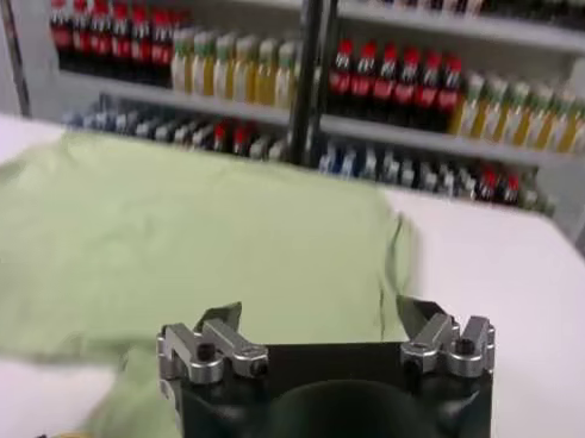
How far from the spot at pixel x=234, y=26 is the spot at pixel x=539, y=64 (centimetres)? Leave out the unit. 98.6
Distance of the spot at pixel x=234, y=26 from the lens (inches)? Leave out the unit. 52.7
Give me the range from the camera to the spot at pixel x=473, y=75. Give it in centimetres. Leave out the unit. 121.6
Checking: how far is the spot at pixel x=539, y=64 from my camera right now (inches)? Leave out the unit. 46.5
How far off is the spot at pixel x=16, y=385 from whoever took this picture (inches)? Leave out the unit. 9.6
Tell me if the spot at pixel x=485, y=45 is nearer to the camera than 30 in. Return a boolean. False
